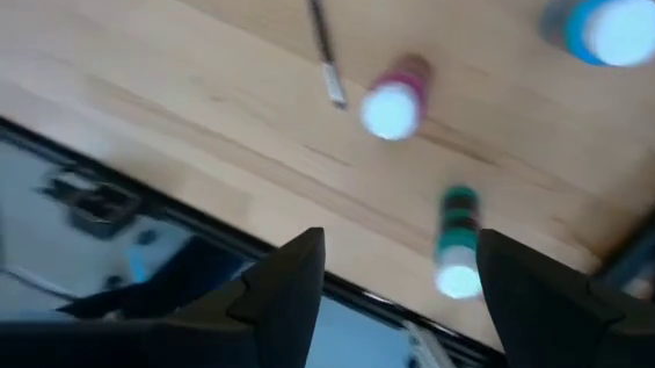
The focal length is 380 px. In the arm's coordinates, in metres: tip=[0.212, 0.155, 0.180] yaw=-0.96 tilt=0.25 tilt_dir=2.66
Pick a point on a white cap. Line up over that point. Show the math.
White cap: pixel (627, 30)
Going straight down, the gripper lands at: (441, 89)
Error right in the image ≈ 0.077 m
Error up in the image ≈ 0.051 m
Image right, in the arm's axes = (cos(yaw), sin(yaw)) = (cos(-0.96), sin(-0.96)) = (0.574, -0.819)
Image up, in the arm's axes = (-sin(yaw), cos(yaw)) = (0.819, 0.574)
Move = error right × image right + error up × image up = 0.077 × (0.574, -0.819) + 0.051 × (0.819, 0.574) = (0.086, -0.034) m
Target = tip + move = (0.212, 0.155) + (0.086, -0.034) = (0.298, 0.121) m
Distance to move = √(0.086² + (-0.034)²) = 0.092 m
Already lined up (within 0.02 m)? 0.092 ≥ 0.02, so no
